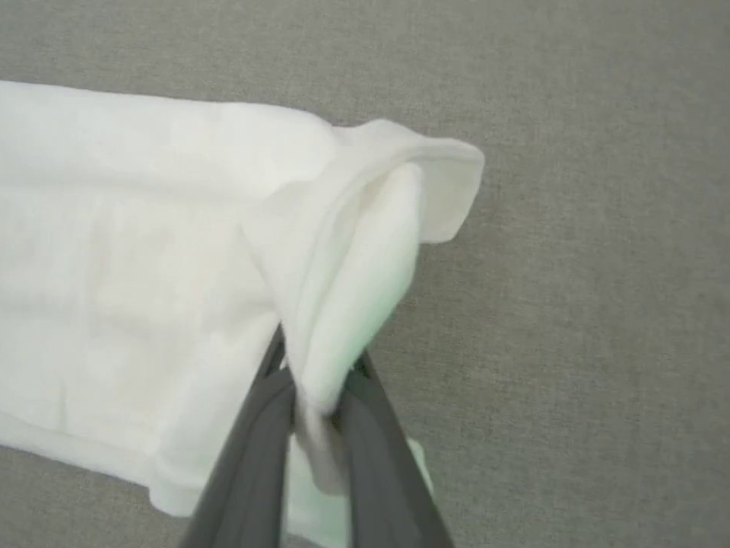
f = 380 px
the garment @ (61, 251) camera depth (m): 0.164
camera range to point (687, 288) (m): 0.188
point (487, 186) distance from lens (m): 0.195
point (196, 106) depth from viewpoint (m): 0.193
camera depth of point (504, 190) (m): 0.195
